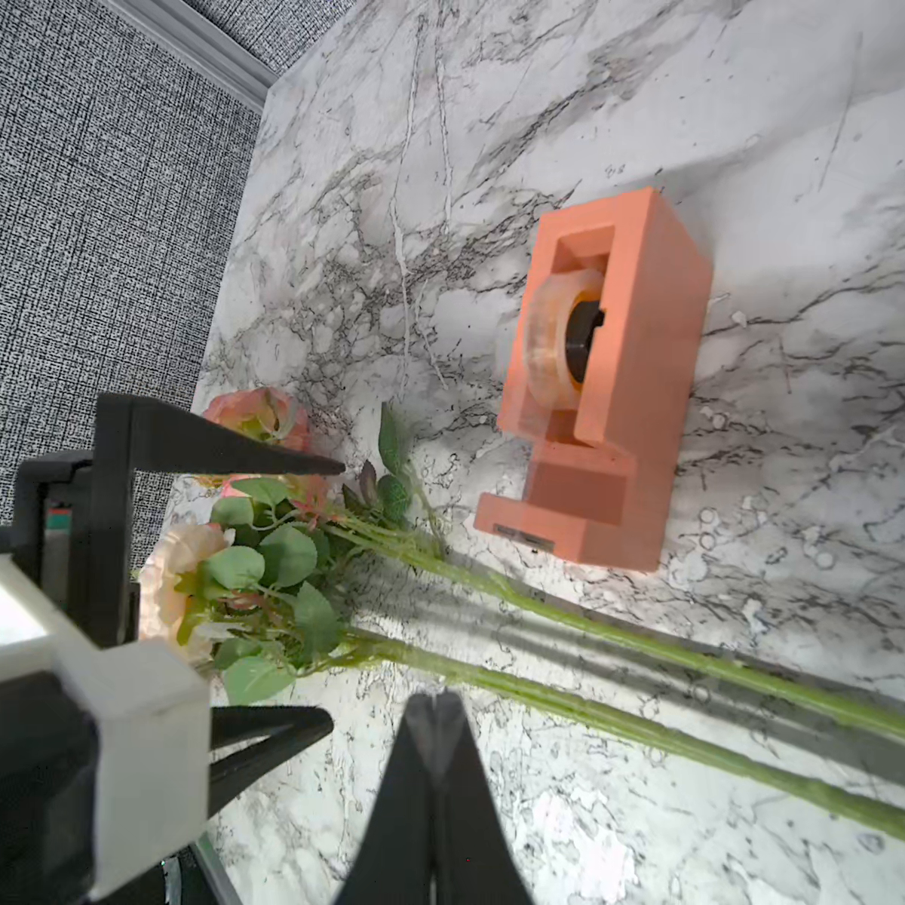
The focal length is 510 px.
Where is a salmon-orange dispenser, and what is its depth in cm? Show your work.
Pixel: (616, 296)
Opposite edges: (563, 558), (634, 191)
Size in pixels = sqrt((634 - 563)^2 + (558 - 191)^2) = 374 px
True size: about 11.4 cm
Distance = focal length * true size / size in pixels = 510 * 11.4 / 374 = 15.5 cm
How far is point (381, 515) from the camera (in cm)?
30.1
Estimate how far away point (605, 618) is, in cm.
20.2
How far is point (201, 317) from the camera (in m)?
0.703
